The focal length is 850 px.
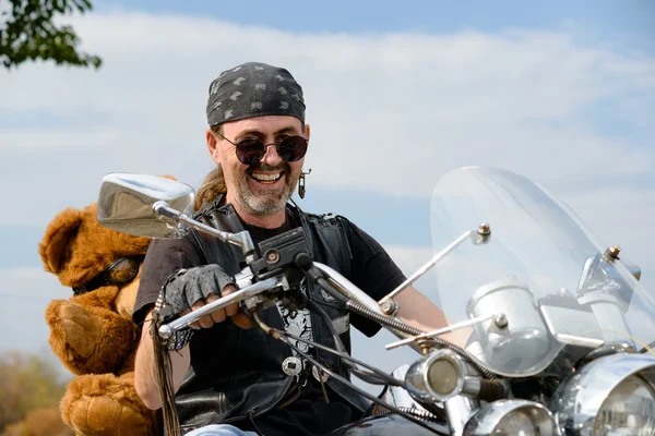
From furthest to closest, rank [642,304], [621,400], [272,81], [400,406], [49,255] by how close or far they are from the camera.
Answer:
[49,255] → [272,81] → [400,406] → [642,304] → [621,400]

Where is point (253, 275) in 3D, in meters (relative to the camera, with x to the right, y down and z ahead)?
(-0.15, 0.12, 1.74)

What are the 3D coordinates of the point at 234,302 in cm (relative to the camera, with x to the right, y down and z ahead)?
(-19, 17, 170)

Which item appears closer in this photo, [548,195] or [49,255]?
[548,195]

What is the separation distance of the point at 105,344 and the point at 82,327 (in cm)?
13

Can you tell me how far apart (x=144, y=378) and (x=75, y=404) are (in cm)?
79

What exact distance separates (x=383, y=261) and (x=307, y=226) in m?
0.32

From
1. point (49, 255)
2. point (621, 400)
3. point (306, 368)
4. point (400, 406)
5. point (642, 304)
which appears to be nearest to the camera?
point (621, 400)

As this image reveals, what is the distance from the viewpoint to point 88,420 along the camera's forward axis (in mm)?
3096

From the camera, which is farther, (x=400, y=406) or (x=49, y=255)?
(x=49, y=255)

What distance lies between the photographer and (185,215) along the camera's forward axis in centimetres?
178

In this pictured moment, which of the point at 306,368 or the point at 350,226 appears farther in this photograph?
the point at 350,226

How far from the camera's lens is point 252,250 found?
1756 mm

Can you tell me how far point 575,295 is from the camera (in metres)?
1.70

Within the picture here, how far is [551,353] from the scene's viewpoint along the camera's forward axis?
159 centimetres

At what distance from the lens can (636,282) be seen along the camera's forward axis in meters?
1.82

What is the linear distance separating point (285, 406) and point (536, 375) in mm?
1018

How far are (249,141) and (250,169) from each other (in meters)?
0.21

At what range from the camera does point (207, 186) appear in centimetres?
328

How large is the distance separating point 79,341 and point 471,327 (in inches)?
87.9

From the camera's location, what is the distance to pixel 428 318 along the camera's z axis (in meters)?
2.22

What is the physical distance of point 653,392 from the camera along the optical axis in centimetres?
150

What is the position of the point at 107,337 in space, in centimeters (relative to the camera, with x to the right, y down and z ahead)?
(-92, 50, 358)
